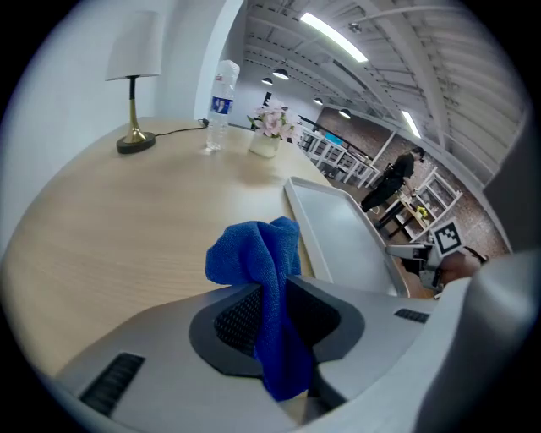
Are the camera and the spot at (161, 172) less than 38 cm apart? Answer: yes
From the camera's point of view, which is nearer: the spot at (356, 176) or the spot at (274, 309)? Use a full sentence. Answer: Weighing the spot at (356, 176) against the spot at (274, 309) for camera distance, the nearer is the spot at (274, 309).
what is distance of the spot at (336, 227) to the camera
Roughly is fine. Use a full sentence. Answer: The camera's distance to the spot at (336, 227) comes out to 29 cm.
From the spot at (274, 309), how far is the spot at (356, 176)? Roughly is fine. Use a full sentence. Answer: The segment joining the spot at (274, 309) and the spot at (356, 176) has a length of 493 cm.
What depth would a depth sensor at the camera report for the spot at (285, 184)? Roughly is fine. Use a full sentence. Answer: The camera sees the spot at (285, 184) at a depth of 35 cm.
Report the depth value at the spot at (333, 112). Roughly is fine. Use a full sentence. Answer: The estimated depth of the spot at (333, 112) from the camera is 470 cm.
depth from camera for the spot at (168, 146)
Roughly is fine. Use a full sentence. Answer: Seen from the camera, the spot at (168, 146) lies at a depth of 31 cm.
